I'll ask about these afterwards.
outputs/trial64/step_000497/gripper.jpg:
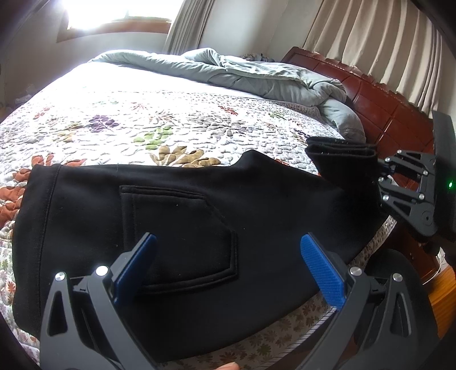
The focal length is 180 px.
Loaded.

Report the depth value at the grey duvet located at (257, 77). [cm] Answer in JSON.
{"value_cm": 84.4}
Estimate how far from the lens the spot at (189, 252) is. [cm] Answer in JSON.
{"value_cm": 13.0}
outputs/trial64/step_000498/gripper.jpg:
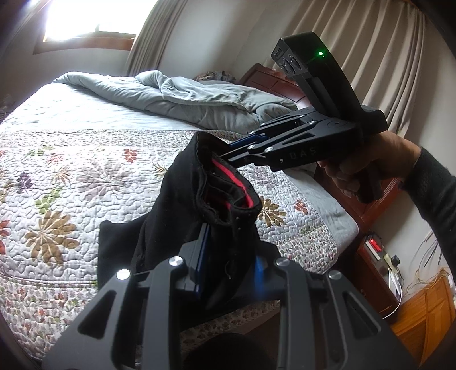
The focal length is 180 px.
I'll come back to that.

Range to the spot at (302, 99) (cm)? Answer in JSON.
{"value_cm": 120.2}
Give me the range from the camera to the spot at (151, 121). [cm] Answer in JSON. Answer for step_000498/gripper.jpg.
{"value_cm": 78.6}
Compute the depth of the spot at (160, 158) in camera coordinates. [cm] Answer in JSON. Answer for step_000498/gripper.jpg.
{"value_cm": 55.9}
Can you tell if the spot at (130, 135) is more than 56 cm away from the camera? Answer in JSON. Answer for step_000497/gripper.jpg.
{"value": false}
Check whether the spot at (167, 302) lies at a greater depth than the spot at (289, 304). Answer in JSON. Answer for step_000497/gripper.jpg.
{"value": false}
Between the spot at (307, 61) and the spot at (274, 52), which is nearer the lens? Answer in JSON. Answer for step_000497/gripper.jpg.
{"value": "spot at (307, 61)"}
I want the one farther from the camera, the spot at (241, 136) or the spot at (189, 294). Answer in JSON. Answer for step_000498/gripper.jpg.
{"value": "spot at (241, 136)"}
